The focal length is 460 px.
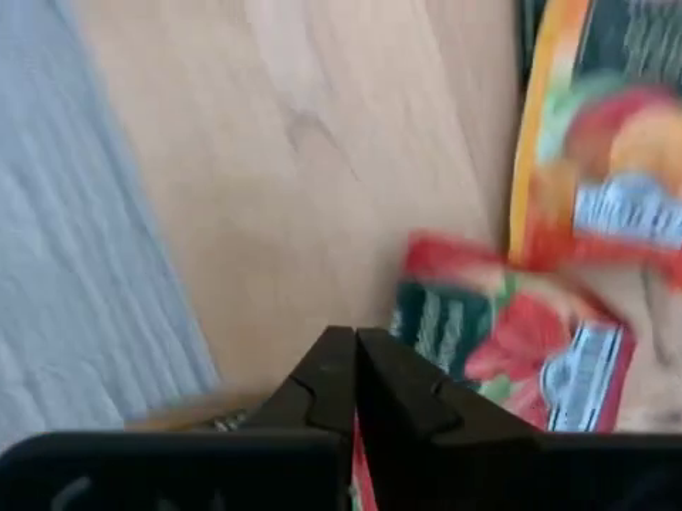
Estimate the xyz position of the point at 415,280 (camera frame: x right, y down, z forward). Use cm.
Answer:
(1.9, 0.7, 12.3)

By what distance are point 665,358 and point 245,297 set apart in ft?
0.43

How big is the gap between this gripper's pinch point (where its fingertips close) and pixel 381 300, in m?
0.02

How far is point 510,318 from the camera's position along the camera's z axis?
12.6cm

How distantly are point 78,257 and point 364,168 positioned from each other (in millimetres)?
74

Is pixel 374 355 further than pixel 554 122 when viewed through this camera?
No

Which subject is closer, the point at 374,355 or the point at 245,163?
the point at 374,355

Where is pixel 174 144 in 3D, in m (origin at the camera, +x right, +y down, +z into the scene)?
(-0.041, -0.027, 0.110)

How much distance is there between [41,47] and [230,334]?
0.08 m

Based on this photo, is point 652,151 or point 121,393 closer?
point 121,393

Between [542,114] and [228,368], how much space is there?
0.353 feet

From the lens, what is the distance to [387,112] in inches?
4.84

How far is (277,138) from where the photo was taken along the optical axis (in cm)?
11.6

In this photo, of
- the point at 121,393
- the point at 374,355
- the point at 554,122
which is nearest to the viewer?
the point at 374,355

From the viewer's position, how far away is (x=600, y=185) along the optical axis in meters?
0.13

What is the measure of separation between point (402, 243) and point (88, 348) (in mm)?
84

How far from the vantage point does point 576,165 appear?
0.425ft

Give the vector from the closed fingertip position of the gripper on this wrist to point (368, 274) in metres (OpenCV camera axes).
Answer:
(0.005, -0.014, 0.014)

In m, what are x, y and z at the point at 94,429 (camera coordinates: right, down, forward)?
(-0.060, 0.043, 0.108)

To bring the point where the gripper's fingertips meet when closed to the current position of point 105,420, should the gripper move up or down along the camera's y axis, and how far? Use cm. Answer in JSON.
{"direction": "down", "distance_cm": 2.1}

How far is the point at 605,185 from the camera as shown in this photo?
13.0cm

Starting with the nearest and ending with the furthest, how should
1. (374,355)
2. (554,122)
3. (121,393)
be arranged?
1. (374,355)
2. (121,393)
3. (554,122)

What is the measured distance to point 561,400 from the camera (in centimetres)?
13.1

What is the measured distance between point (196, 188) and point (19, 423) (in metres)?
0.07

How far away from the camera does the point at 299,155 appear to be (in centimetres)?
11.8

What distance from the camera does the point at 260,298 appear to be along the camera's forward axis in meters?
0.12

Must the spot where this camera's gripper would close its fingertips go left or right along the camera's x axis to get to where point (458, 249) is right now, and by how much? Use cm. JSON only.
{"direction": "right", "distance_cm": 2.9}
